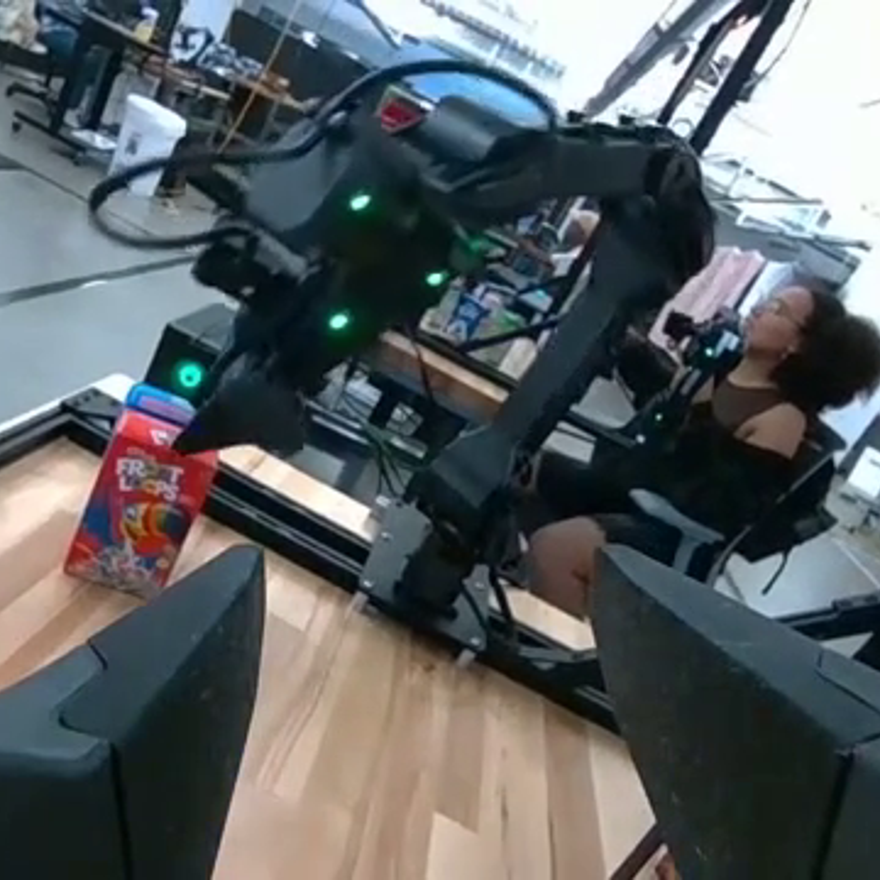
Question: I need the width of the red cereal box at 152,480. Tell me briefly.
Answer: About 69 millimetres.

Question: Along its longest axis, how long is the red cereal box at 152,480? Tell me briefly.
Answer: Best guess, 142 millimetres.

